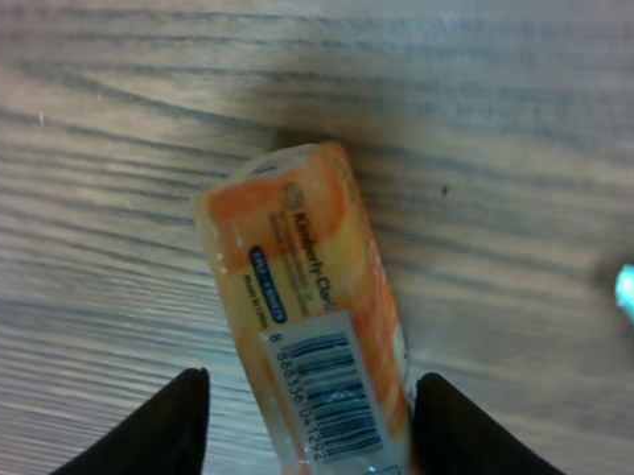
how far is the spot at pixel (473, 177) from the spot at pixel (17, 343) in real life
A: 10 inches B: 6 inches
B: 6 inches
At what distance from the camera does the spot at pixel (473, 177) appear?
A: 5 inches B: 2 inches C: 1 inch
A: 5 inches
Is the spot at pixel (505, 104) further back in the scene than the spot at pixel (278, 347)?
A: Yes B: No
A: Yes
